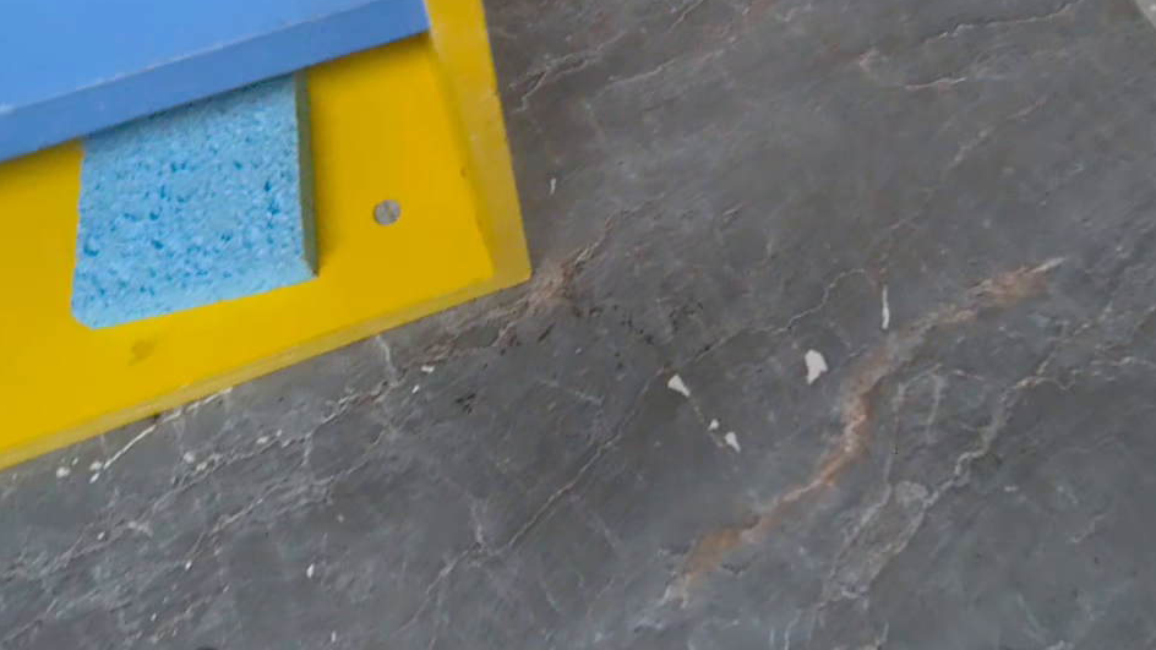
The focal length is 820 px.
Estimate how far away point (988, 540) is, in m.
0.26
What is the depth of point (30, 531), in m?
0.26
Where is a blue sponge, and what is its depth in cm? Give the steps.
Pixel: (194, 211)
Edge pixels: (78, 228), (310, 176)
Size in pixels = sqrt((310 - 78)^2 + (228 - 176)^2) = 238 px
Physical size: about 7.6 cm
Depth = focal length * physical size / size in pixels = 820 * 7.6 / 238 = 26.2 cm
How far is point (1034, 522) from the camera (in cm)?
26.1
